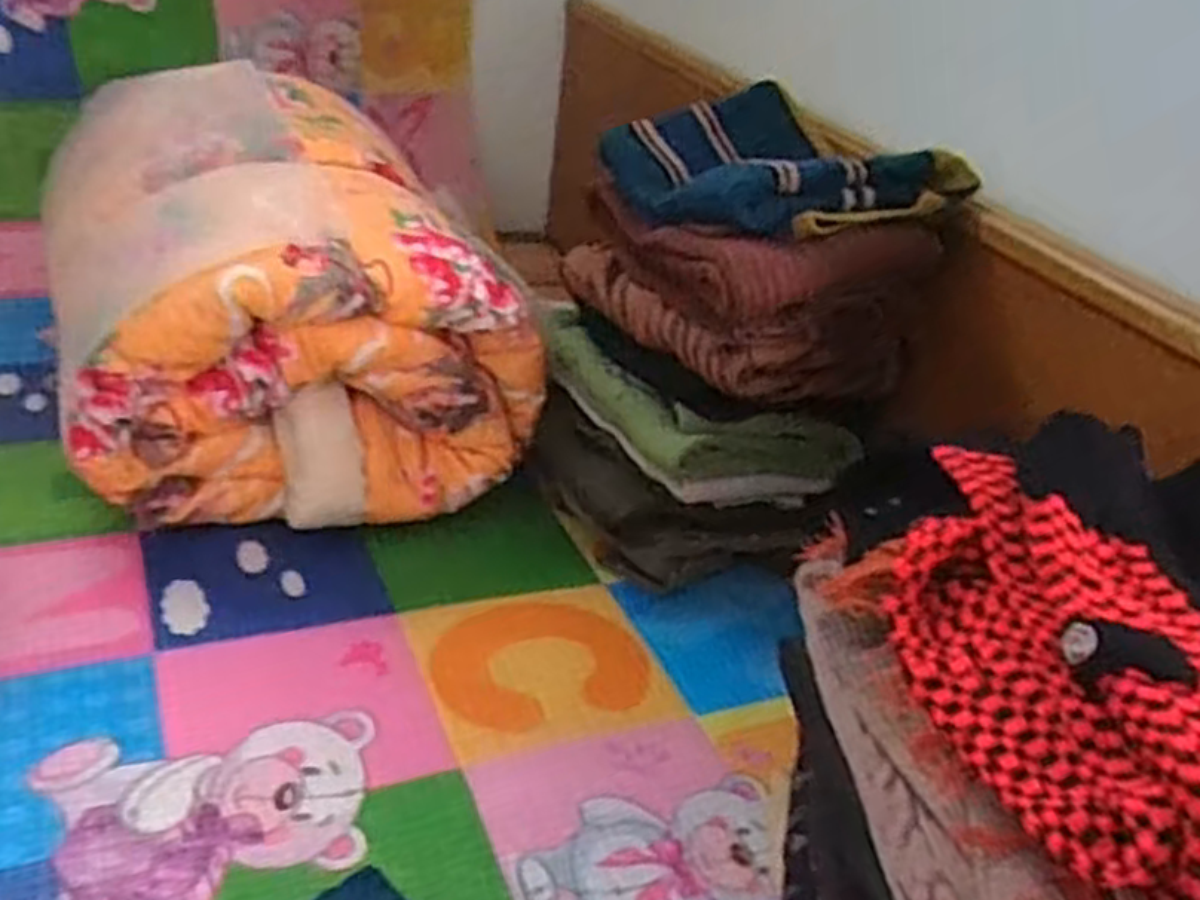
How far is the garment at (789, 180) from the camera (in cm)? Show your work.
Edge pixels: (600, 138), (980, 185)
Real span ≈ 34.1 cm
Apparent span = √((980 − 600)² + (185 − 138)²) = 383 px
Focal length ≈ 1080 px
Depth = focal length × real span / apparent span = 1080 × 34.1 / 383 = 96.2 cm
